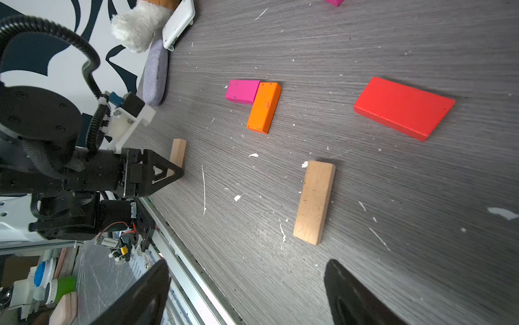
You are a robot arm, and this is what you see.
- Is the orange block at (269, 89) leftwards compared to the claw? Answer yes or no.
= no
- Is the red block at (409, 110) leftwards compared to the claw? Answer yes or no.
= no
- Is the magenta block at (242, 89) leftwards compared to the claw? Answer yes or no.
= yes
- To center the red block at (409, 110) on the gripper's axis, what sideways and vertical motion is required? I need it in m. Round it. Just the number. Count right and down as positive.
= 0.13, -0.06
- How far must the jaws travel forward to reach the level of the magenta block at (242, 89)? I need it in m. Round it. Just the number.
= 0.22
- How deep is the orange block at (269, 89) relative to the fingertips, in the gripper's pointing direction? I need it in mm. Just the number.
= 188
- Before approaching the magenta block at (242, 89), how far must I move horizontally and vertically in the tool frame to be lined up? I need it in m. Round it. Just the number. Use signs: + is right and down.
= -0.01, -0.06
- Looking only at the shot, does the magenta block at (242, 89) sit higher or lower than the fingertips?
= higher
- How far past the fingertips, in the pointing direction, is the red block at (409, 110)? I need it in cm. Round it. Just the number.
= 9
